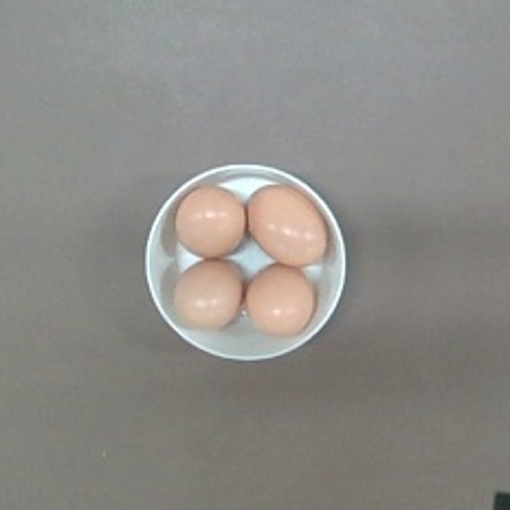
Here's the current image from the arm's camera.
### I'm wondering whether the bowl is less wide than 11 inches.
yes

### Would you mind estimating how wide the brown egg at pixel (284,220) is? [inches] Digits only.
1.6

